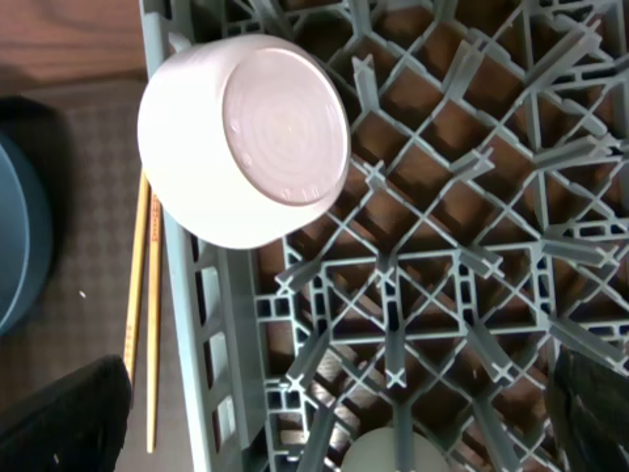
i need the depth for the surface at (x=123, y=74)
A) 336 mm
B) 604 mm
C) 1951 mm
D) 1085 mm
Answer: A
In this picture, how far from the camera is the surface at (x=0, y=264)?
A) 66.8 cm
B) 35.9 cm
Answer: B
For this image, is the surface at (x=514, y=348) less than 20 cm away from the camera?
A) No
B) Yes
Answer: A
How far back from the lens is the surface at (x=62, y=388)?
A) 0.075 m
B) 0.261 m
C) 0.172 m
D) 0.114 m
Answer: A
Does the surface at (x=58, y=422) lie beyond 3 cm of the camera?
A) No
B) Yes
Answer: B
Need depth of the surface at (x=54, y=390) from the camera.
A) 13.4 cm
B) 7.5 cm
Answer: B
